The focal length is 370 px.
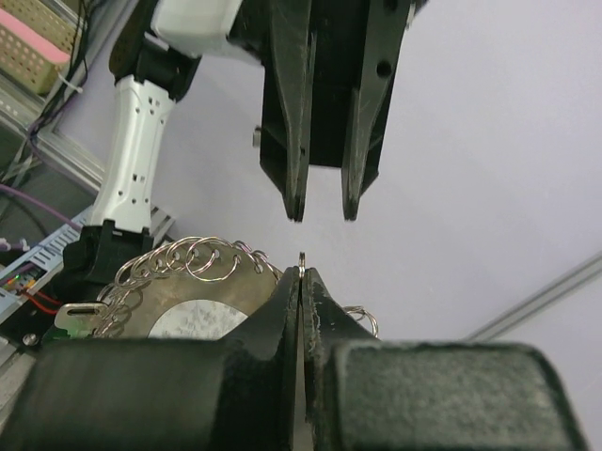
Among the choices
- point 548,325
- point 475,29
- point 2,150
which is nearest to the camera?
point 475,29

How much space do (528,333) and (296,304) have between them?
0.893 meters

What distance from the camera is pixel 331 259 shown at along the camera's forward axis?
2.696 ft

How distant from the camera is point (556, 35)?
1.980 feet

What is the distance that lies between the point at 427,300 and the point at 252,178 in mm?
490

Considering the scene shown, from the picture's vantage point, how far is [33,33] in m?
0.773

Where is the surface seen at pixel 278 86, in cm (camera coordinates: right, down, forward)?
(-1.2, -7.0, 18.0)

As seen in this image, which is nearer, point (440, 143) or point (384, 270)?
point (440, 143)

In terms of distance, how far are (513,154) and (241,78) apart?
1.733 ft

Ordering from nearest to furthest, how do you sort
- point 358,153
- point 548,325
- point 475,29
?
point 358,153 < point 475,29 < point 548,325

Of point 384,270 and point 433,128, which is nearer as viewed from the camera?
point 433,128

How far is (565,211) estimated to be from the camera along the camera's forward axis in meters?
0.743

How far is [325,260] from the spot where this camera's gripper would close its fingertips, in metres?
0.678

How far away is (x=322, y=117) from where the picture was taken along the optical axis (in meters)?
0.218

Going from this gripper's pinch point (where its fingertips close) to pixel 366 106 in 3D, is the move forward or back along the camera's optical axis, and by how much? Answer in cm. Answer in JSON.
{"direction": "forward", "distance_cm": 2.8}

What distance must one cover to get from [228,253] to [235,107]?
572 millimetres

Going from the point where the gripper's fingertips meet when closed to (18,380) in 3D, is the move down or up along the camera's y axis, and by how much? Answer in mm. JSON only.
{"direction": "down", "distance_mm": 147}

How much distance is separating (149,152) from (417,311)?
2.245 ft

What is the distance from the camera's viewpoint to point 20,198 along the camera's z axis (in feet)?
1.868

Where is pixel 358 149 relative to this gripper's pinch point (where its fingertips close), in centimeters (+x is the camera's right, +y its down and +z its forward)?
(2.6, -5.5, 2.1)

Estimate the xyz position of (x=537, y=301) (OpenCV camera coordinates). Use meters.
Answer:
(0.528, 0.162, 0.825)

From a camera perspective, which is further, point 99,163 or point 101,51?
point 99,163

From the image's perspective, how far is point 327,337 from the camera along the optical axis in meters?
0.080

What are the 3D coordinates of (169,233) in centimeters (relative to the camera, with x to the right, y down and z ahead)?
(-29.4, 0.8, 80.3)

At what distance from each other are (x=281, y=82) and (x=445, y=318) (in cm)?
83.3

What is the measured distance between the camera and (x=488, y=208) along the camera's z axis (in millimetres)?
749

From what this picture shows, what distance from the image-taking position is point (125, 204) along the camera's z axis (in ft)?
1.474
